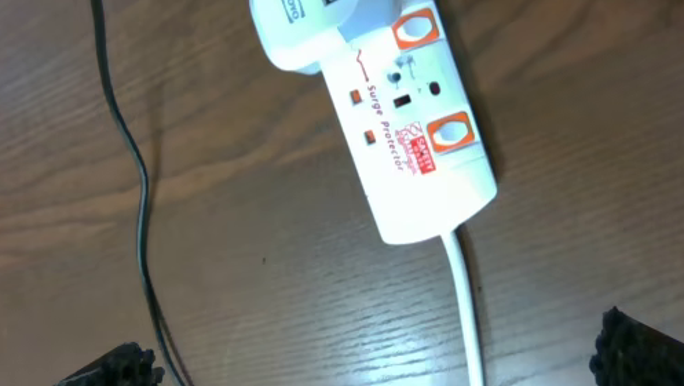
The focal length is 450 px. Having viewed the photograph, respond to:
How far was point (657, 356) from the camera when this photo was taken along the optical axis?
0.073 meters

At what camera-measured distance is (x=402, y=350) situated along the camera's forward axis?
0.272 m

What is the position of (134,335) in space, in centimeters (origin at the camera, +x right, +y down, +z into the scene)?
(-15.8, 10.9, 34.2)

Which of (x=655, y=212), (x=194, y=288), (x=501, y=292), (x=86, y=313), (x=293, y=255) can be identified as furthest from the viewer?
(x=86, y=313)

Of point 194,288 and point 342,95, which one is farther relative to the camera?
point 194,288

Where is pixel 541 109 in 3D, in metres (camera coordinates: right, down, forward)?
(0.103, -0.043, 0.228)

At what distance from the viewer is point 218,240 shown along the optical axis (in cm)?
30.4

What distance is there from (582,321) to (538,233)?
0.053 meters

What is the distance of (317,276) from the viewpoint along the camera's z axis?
28.3cm

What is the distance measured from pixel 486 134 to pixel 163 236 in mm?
228

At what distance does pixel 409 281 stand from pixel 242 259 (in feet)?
0.369

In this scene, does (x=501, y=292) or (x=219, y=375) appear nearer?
(x=501, y=292)

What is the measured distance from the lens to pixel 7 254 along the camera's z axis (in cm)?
37.5

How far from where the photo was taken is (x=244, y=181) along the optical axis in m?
0.291

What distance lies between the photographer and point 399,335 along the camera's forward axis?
27.1 centimetres

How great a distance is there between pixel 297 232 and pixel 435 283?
91 millimetres

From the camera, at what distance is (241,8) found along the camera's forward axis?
27.6cm

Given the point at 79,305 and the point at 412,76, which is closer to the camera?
the point at 412,76

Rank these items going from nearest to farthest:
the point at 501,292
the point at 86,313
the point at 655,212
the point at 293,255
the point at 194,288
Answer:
1. the point at 655,212
2. the point at 501,292
3. the point at 293,255
4. the point at 194,288
5. the point at 86,313

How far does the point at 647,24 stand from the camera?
208 mm

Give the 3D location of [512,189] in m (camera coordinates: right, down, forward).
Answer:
(0.092, -0.002, 0.238)

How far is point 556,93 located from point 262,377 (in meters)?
0.257

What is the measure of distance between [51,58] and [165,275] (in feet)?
0.583
